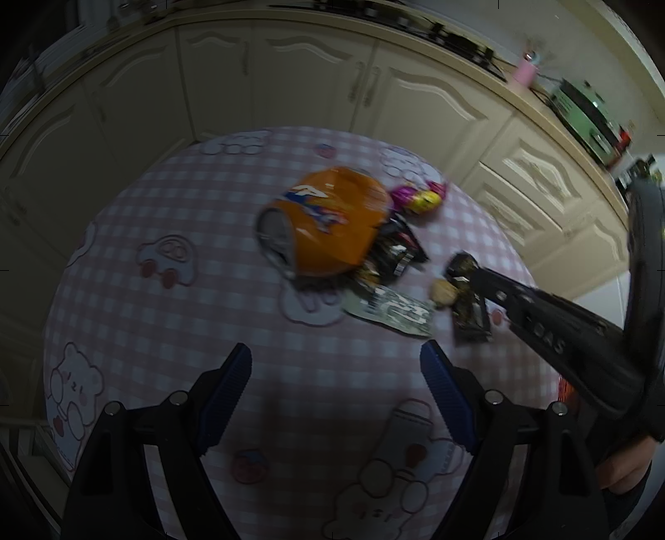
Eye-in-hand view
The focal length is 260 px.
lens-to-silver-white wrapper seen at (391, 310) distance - 19.8 centimetres
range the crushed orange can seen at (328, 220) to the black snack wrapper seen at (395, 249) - 6.3 centimetres
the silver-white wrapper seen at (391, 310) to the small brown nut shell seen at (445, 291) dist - 4.8 centimetres
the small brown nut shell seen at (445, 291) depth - 19.7 centimetres
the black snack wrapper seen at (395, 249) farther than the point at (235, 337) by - 3.8 centimetres
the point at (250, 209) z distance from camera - 21.3 centimetres
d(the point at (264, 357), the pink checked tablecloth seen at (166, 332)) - 8.0 centimetres
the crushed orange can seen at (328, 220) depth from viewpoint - 18.5 centimetres
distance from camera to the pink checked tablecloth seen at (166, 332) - 16.0 centimetres
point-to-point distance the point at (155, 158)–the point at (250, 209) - 112.4 centimetres
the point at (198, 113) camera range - 87.8 centimetres
